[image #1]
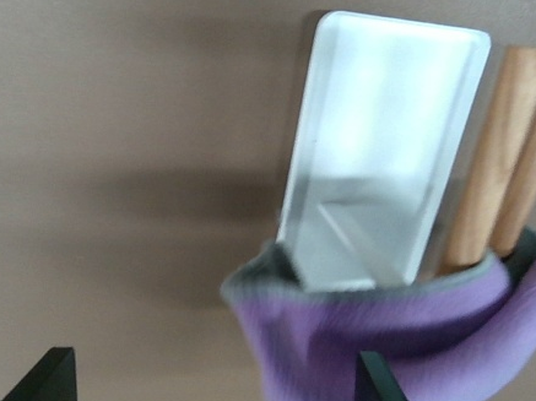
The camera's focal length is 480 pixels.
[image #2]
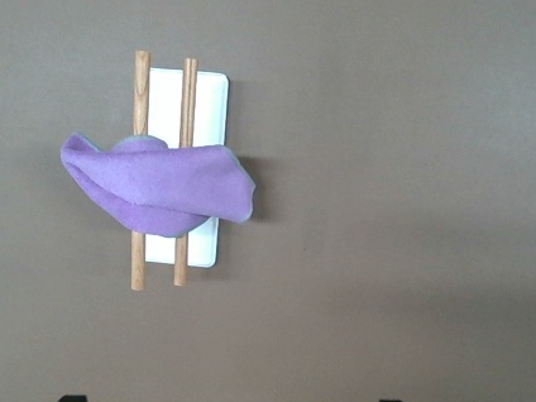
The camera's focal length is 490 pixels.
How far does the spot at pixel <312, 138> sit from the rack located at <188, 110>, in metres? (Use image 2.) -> 0.168 meters.
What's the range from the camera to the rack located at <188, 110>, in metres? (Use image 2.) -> 0.516 meters.
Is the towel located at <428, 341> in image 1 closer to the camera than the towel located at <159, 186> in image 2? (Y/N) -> Y.
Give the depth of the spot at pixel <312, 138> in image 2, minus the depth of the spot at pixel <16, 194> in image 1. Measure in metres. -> 0.339 meters.
